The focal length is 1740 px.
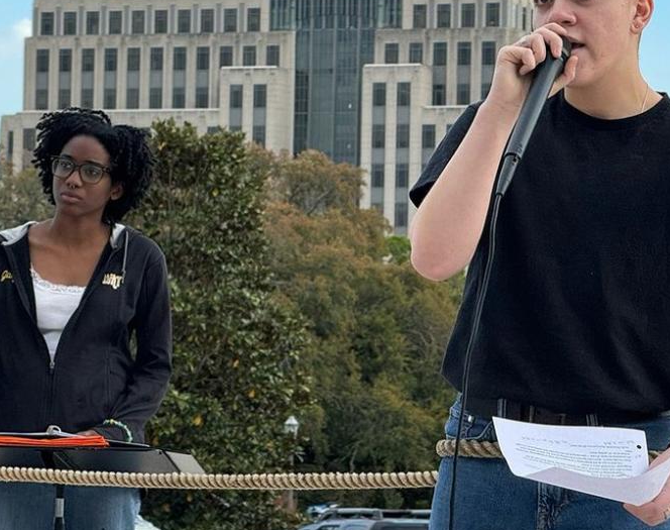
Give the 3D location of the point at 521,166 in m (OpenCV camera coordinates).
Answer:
(0.36, -0.19, 3.34)

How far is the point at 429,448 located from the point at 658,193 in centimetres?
5171

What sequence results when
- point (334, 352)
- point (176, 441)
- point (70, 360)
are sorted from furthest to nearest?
point (334, 352) > point (176, 441) > point (70, 360)

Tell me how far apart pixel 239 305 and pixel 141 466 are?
75.0 ft

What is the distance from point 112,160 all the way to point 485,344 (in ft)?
7.72

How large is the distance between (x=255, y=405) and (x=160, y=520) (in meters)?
2.53

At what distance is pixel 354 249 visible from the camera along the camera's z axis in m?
63.1

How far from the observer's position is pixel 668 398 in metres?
3.30

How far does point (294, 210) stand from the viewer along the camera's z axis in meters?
64.5

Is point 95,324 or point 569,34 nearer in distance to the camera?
point 569,34

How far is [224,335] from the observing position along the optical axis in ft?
90.6

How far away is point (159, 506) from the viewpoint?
28517 mm

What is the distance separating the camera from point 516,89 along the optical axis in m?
3.10

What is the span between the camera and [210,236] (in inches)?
1092

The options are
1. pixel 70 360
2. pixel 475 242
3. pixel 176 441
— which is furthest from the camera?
pixel 176 441

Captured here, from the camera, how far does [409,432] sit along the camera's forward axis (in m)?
54.5

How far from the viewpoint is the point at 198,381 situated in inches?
1097

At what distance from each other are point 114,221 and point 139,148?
0.83ft

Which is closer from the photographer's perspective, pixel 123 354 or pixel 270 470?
pixel 123 354

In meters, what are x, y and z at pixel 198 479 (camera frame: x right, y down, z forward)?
(-0.41, 0.65, 5.26)

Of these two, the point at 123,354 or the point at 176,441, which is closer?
the point at 123,354

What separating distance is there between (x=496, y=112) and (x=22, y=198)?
55.8m

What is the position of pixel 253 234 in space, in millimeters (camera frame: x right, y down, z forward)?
(-1332, -497, 28513)
